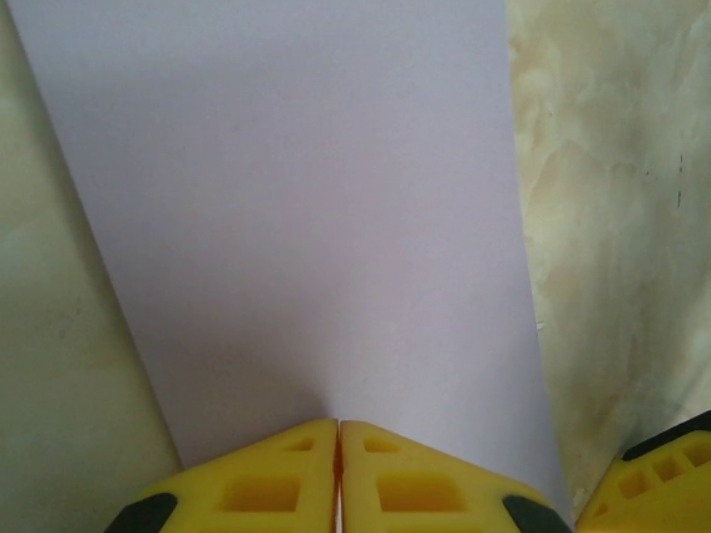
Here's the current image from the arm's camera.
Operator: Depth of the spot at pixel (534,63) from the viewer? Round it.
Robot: 5 inches
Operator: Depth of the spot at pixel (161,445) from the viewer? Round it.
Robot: 3 inches
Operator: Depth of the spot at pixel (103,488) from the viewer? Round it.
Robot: 3 inches
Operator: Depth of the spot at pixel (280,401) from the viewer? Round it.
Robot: 3 inches
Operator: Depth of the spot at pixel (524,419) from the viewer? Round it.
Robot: 6 inches
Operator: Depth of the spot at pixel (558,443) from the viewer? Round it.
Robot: 6 inches
